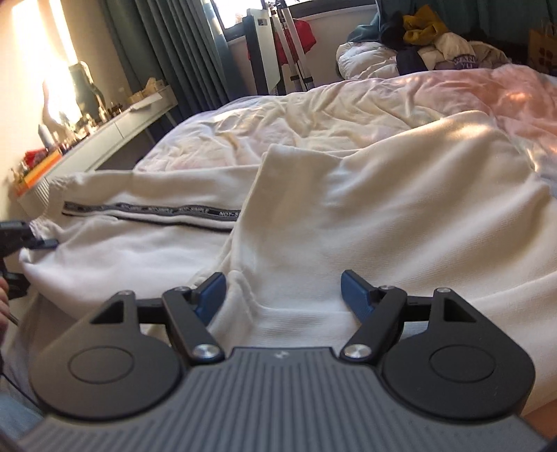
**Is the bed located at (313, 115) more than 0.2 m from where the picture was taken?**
yep

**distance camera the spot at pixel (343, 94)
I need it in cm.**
45.3 cm

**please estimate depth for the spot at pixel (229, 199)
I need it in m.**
0.290 m

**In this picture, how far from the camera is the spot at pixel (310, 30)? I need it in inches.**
46.9 in

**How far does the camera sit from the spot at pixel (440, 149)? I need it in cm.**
19.3 cm

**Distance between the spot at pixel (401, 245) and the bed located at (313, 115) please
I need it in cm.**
33.3 cm

